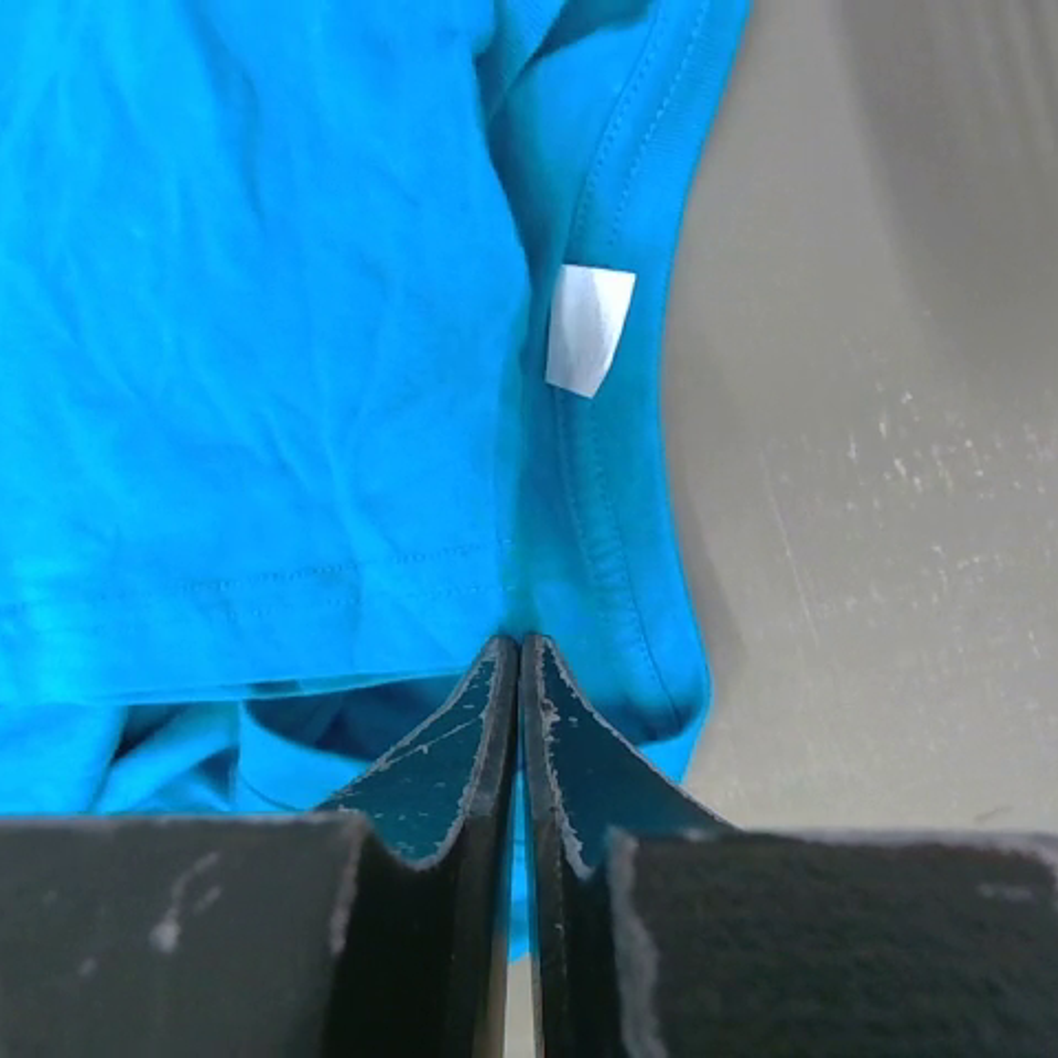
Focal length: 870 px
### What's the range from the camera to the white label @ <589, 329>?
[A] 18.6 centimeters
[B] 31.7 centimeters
A

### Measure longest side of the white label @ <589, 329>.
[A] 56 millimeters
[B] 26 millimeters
B

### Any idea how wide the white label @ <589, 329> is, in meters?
0.016 meters.

